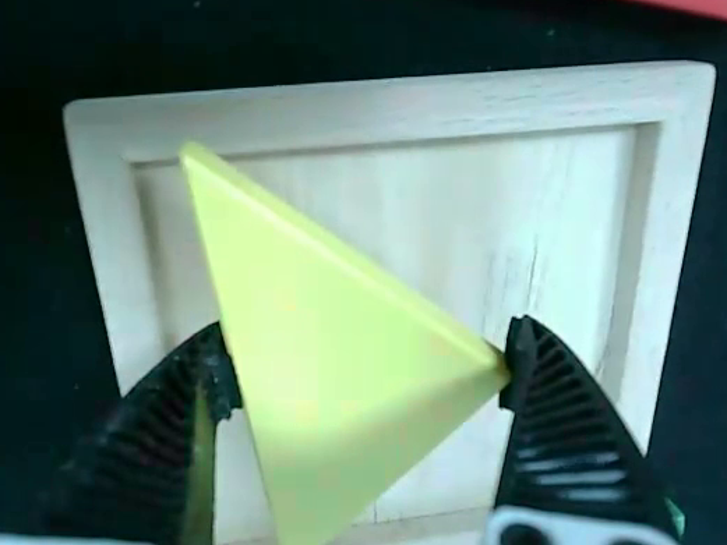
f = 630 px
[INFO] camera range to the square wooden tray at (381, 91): 12 cm
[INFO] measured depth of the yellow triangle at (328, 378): 12 cm
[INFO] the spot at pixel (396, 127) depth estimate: 13 cm
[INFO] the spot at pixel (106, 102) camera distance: 11 cm
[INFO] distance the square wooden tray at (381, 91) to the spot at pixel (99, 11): 5 cm
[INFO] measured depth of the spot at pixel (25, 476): 14 cm
